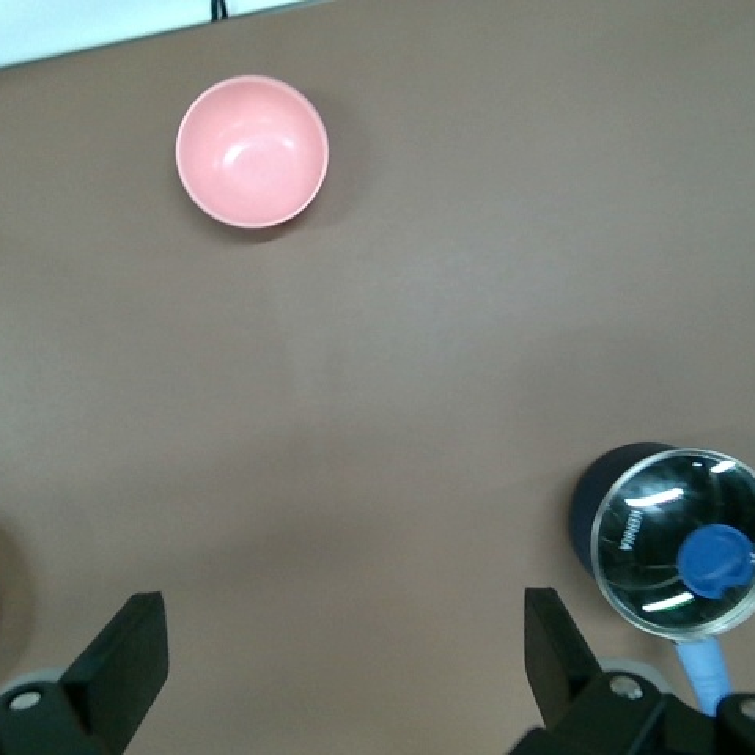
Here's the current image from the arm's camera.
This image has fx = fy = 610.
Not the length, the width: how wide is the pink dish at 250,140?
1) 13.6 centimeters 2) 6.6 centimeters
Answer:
1
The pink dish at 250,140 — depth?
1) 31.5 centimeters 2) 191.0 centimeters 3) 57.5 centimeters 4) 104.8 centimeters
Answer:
3
